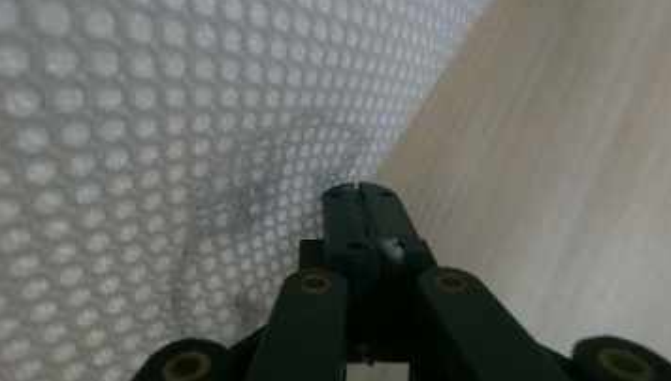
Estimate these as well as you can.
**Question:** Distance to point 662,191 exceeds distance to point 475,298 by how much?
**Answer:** 55 millimeters

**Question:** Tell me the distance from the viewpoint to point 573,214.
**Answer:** 118 millimeters

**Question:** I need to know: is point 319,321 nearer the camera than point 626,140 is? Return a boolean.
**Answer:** true

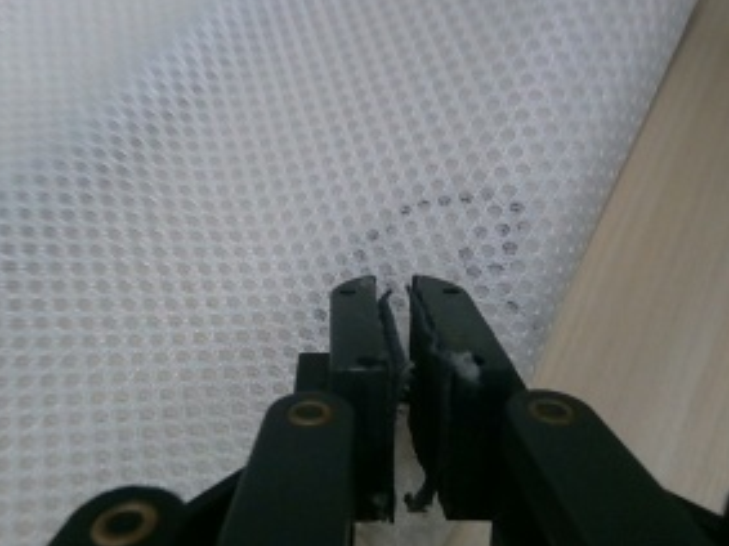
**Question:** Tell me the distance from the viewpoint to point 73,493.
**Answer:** 94 millimeters

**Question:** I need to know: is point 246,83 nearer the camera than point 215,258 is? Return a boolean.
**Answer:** false

